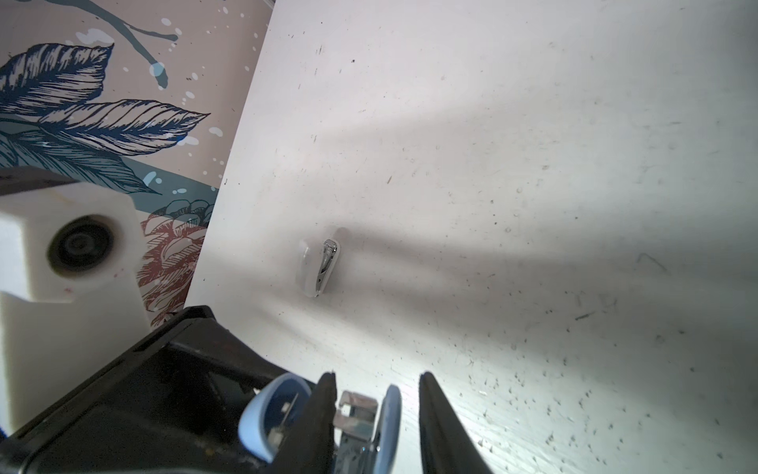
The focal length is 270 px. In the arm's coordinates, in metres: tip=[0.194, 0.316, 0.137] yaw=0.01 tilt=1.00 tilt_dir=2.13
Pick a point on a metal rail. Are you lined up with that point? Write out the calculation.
Metal rail: pixel (356, 406)
Where the gripper would land if it went straight down: (486, 358)
Error right in the image ≈ -0.012 m
Error up in the image ≈ -0.008 m
Image right, in the arm's axes = (cos(yaw), sin(yaw)) = (cos(0.01), sin(0.01)) = (1.000, 0.010)
Image up, in the arm's axes = (-sin(yaw), cos(yaw)) = (-0.010, 1.000)
Move = error right × image right + error up × image up = -0.012 × (1.000, 0.010) + (-0.008) × (-0.010, 1.000) = (-0.012, -0.008) m
New position = tip + move = (0.194, 0.316) + (-0.012, -0.008) = (0.182, 0.308) m
Length of the move = √((-0.012)² + (-0.008)²) = 0.014 m
Lined up (within 0.02 m)? 0.014 < 0.02, so yes
